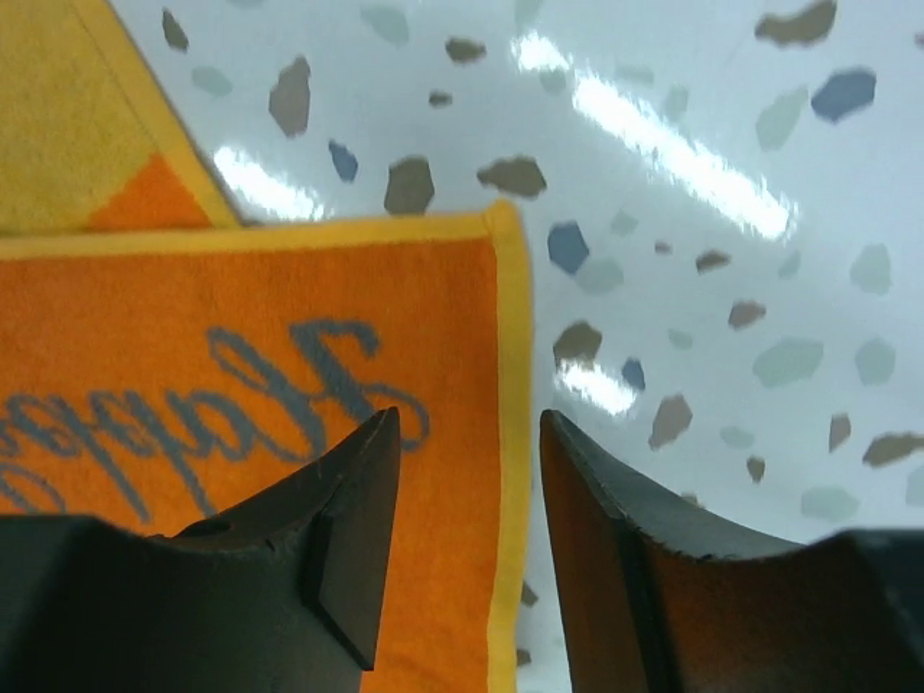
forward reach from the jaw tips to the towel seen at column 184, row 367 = 3 cm.
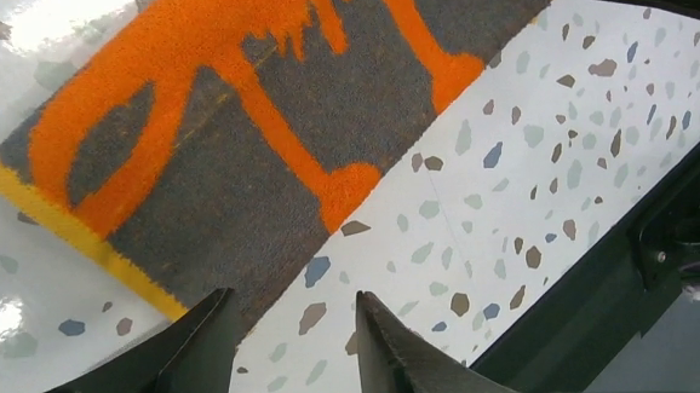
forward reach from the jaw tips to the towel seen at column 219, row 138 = 7 cm.
